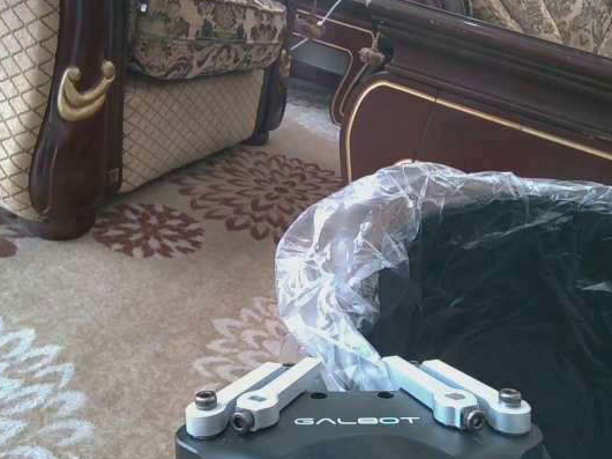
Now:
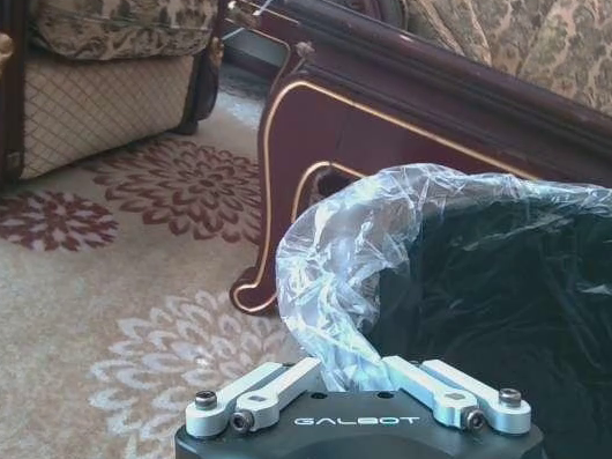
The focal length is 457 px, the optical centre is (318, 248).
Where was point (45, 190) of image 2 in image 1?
[138, 202]
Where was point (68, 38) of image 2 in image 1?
[159, 61]
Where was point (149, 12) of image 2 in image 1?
[228, 30]
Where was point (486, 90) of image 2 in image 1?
[577, 75]
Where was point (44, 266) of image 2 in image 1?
[144, 271]
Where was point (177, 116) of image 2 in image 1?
[250, 127]
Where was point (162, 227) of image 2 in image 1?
[244, 232]
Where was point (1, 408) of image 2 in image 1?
[121, 399]
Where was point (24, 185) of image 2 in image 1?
[121, 199]
